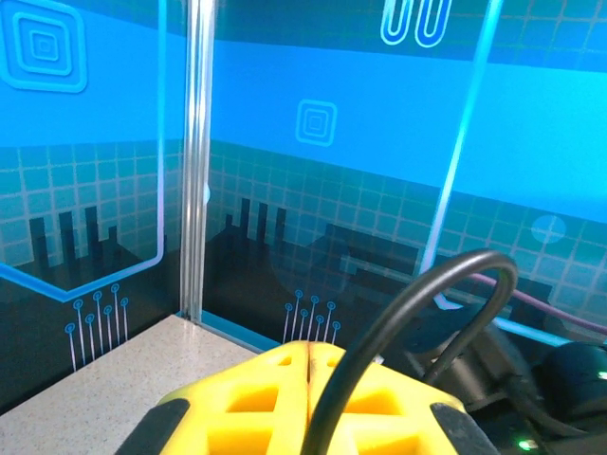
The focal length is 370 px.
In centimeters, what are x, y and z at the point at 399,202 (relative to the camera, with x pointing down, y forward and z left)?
(-4.2, 62.8, -16.4)

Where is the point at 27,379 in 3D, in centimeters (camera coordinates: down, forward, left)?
(24.5, 58.6, 44.3)

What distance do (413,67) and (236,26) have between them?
338 millimetres

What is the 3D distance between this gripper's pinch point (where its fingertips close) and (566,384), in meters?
0.262

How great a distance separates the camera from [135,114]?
64.3cm

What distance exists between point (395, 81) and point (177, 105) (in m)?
0.414

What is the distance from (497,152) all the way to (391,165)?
0.522 ft

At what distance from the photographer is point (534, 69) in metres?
0.499

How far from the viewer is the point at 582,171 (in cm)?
50.5

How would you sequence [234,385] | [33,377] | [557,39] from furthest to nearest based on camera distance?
[33,377] > [557,39] > [234,385]

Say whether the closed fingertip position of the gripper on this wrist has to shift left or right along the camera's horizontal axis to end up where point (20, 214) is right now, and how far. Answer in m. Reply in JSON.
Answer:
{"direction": "left", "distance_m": 0.405}

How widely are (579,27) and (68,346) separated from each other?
2.992 ft

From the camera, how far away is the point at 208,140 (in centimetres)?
76.6

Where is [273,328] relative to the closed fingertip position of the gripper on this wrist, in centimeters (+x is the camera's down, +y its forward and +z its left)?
(19.2, 73.1, 6.8)

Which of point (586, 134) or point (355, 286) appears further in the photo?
point (355, 286)

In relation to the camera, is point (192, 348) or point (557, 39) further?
point (192, 348)

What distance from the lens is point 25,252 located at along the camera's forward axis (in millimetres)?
540

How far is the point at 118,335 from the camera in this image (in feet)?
2.413

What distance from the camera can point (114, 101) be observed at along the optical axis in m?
0.601

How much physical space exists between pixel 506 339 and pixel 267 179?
1.753ft

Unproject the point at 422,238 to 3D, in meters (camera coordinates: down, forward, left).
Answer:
(0.019, 0.626, -0.202)

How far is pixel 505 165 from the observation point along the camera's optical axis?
21.39 inches

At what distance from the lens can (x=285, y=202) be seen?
2.382ft

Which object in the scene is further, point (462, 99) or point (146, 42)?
point (146, 42)

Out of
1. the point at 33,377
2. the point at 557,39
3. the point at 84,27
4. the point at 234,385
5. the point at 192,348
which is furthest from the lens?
the point at 192,348

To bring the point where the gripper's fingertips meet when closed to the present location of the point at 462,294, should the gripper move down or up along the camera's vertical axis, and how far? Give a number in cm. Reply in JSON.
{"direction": "down", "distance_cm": 7.9}

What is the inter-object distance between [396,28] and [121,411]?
0.742 m
